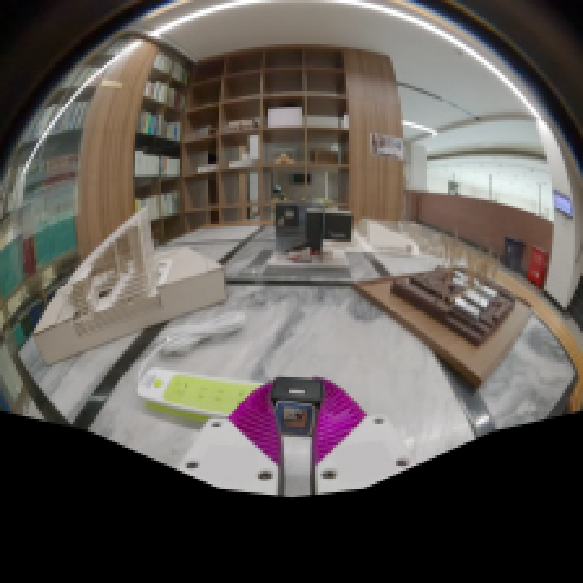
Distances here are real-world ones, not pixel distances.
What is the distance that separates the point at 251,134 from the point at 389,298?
115.44 inches

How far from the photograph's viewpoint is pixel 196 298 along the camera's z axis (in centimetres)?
50.7

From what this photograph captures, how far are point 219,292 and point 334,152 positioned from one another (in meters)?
3.04

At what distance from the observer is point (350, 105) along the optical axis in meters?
2.10

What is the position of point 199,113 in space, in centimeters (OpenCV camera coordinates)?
(-135.4, -259.0, 231.0)

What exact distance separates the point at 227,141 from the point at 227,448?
3.48 meters

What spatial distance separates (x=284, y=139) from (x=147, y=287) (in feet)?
10.60

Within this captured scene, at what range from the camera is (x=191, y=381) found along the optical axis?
0.28m

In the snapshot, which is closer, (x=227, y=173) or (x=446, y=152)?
(x=227, y=173)

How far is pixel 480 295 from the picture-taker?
45.7 cm

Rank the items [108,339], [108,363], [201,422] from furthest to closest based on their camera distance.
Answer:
1. [108,339]
2. [108,363]
3. [201,422]

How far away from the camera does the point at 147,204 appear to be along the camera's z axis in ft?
6.33

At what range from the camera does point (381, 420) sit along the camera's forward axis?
91 mm

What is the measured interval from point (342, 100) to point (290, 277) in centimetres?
297.4

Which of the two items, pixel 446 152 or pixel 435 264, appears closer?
pixel 435 264

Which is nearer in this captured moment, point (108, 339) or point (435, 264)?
point (108, 339)

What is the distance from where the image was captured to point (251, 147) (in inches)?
94.69

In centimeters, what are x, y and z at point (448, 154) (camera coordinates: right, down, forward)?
(487.3, -422.6, 473.2)

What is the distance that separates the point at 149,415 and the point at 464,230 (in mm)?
6571

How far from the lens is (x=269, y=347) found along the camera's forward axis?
399 millimetres

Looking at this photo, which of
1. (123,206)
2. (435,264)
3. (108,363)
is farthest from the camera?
(123,206)

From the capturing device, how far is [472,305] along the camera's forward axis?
0.42 m

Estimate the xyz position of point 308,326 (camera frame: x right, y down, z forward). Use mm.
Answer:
(33, 72, 458)
